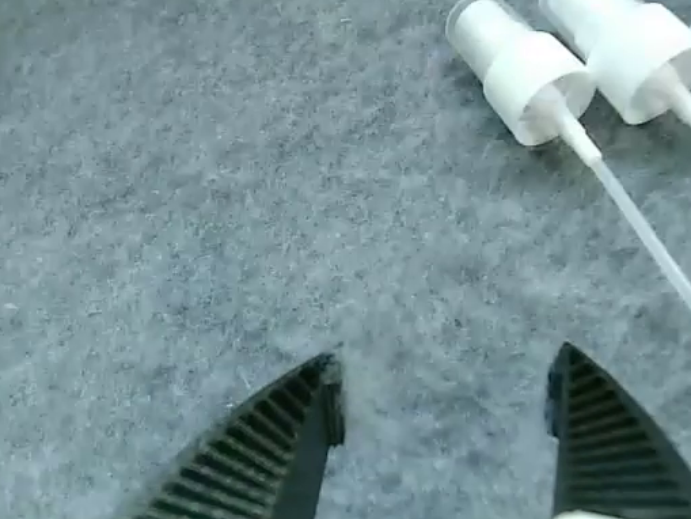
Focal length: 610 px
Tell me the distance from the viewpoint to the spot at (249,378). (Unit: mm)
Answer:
175mm
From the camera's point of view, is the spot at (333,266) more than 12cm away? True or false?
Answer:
True
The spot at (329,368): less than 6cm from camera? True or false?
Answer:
False
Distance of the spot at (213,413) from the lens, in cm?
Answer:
17.6cm
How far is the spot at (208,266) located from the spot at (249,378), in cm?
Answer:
3.9cm
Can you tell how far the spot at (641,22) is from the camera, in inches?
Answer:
5.6in
